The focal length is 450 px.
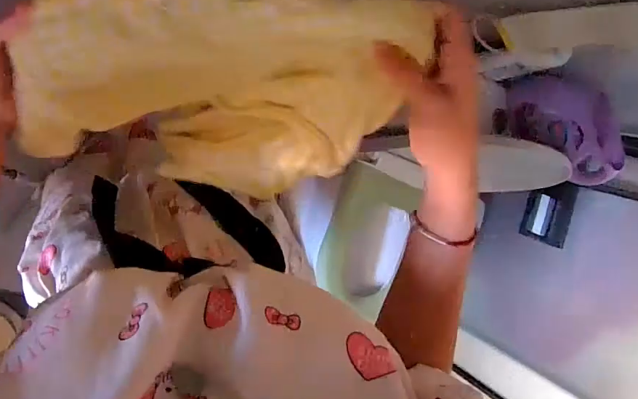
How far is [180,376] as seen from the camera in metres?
0.233

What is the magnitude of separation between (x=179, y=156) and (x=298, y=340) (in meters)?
0.268

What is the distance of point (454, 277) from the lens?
0.330 meters

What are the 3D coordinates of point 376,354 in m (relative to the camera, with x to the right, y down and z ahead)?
(0.037, 0.090, 0.251)

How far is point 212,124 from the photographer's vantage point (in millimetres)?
412

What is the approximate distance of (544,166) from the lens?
0.912 meters

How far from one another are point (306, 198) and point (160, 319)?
101.4 cm

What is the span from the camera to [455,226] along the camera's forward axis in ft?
1.002

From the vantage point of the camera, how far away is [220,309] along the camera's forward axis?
27.3 cm

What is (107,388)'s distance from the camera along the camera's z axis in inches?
7.54

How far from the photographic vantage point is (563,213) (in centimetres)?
119.9

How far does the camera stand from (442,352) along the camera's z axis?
13.98 inches

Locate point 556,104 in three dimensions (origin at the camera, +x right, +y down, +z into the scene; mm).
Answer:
(531, -200, 858)

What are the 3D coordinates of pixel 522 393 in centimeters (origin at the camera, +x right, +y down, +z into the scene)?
(83.7, 73.4, 149.9)
